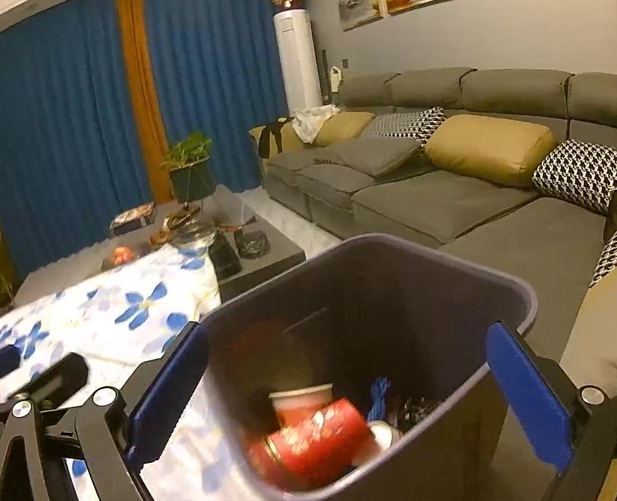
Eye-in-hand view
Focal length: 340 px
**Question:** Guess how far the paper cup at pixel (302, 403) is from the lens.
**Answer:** 32.7 centimeters

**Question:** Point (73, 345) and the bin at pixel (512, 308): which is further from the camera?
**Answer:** Point (73, 345)

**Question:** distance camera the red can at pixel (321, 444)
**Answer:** 26.1 centimeters

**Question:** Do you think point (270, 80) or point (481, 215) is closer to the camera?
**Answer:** Point (481, 215)

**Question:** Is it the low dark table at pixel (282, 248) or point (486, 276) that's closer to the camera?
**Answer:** Point (486, 276)

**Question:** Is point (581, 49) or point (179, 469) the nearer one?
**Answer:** Point (179, 469)

